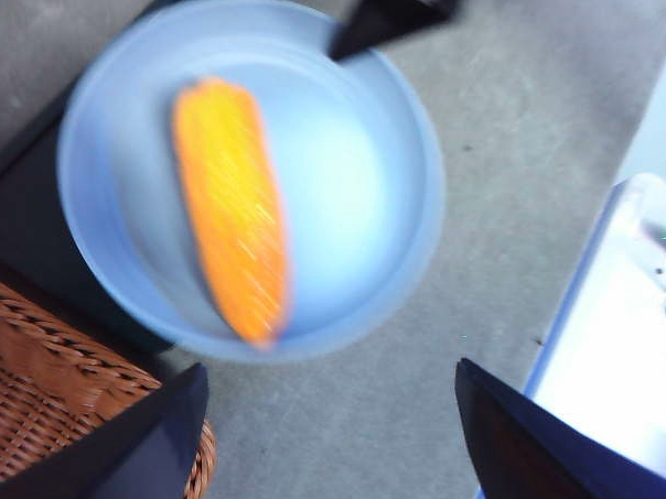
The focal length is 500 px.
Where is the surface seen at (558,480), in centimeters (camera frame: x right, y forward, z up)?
(3.4, 7.5, -3.5)

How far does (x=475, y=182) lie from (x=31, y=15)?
1.157 ft

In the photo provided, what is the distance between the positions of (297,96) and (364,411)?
8.39 inches

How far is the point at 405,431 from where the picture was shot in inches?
13.77

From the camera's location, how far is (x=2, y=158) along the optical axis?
0.325m

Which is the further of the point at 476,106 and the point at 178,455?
the point at 476,106

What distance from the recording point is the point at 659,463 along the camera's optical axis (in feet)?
1.261

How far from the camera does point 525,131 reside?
0.434 metres

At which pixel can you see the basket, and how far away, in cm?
(28, 398), 29.2 cm

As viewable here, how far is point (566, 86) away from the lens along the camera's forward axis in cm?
45.5

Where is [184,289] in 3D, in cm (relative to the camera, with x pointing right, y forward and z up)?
(-8.1, 27.5, -2.2)

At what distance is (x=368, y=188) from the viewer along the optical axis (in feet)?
1.029

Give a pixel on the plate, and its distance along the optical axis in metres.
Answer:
(391,187), 0.320 metres

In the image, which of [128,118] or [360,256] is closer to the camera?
[128,118]

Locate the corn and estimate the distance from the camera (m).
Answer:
(231, 221), 0.244 m

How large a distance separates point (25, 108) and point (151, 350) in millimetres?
186

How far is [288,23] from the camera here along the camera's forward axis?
0.881 ft

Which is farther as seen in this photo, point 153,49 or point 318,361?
point 318,361

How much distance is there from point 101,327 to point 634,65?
0.514 m

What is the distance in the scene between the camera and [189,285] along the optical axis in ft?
0.901
